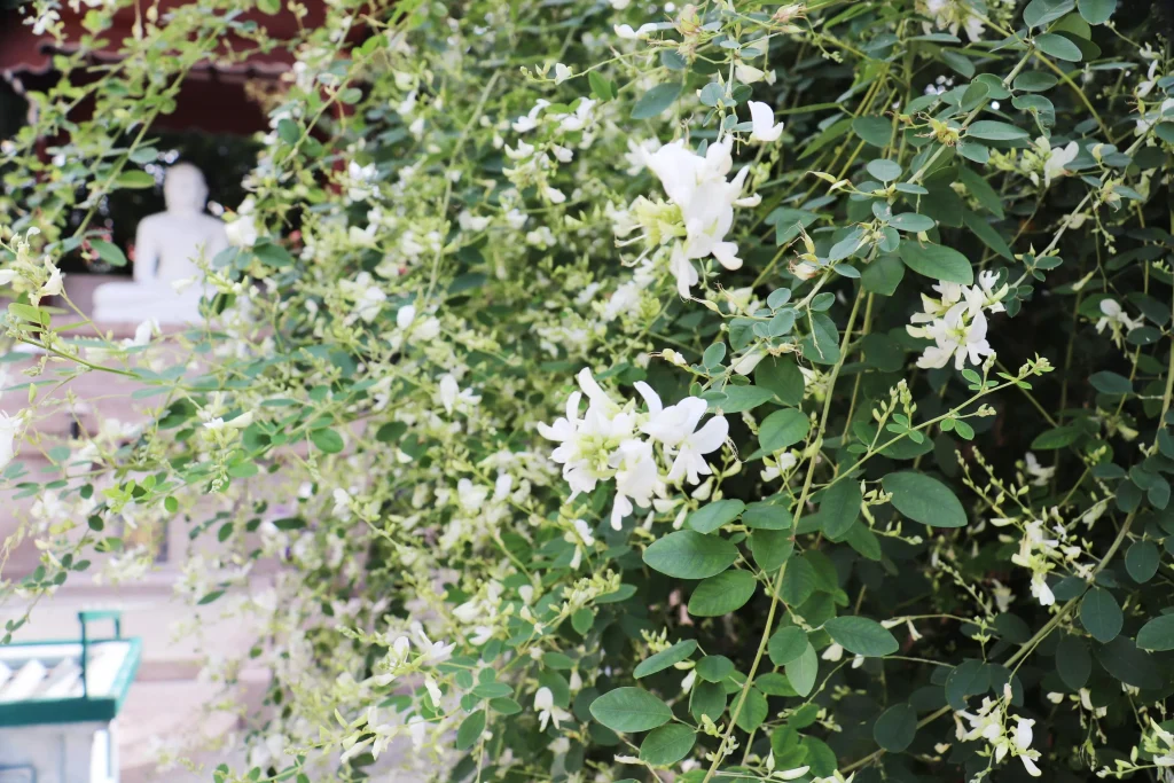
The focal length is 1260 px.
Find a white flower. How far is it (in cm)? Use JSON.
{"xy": [701, 203], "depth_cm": 35.7}
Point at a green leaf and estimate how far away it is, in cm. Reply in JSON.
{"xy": [690, 554], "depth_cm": 37.4}
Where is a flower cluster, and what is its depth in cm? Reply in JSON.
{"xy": [632, 445], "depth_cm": 35.1}
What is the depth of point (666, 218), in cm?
36.6
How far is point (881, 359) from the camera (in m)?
0.472
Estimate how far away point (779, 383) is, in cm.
40.1
